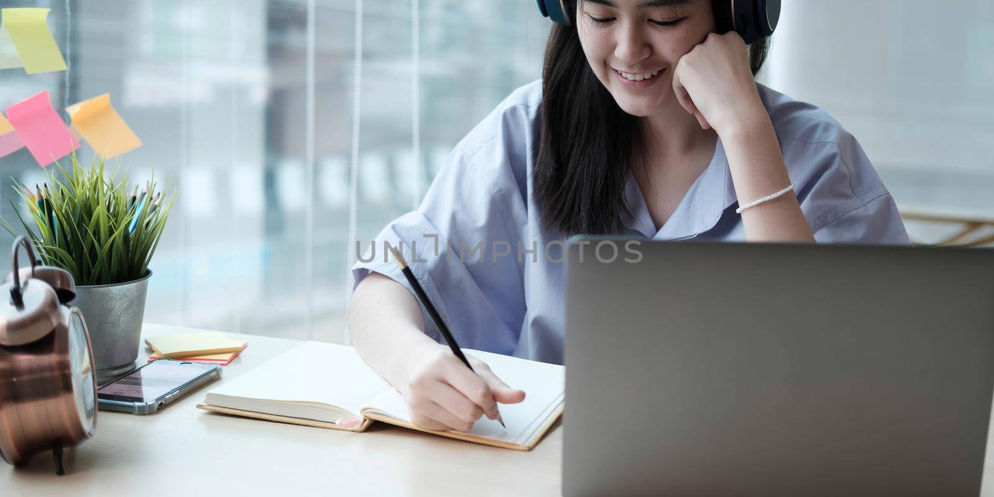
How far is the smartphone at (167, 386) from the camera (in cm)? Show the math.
Opposite edges: (98, 409), (222, 370)
True size parallel to the image plane ~ 15.2 cm
Size in pixels = sqrt((222 - 98)**2 + (409 - 370)**2) = 130 px
Focal length ~ 770 px
Distance from the camera = focal length * true size / size in pixels = 770 * 15.2 / 130 = 90.0 cm
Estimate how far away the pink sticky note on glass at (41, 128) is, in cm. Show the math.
Opposite edges: (25, 98), (60, 159)
True size parallel to the image plane ~ 11.2 cm
Size in pixels = sqrt((60 - 25)**2 + (159 - 98)**2) = 70 px
Distance from the camera = focal length * true size / size in pixels = 770 * 11.2 / 70 = 123.2 cm
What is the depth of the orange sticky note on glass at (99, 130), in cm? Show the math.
Opposite edges: (84, 100), (122, 155)
True size parallel to the image plane ~ 11.2 cm
Size in pixels = sqrt((122 - 84)**2 + (155 - 100)**2) = 67 px
Distance from the camera = focal length * true size / size in pixels = 770 * 11.2 / 67 = 128.7 cm
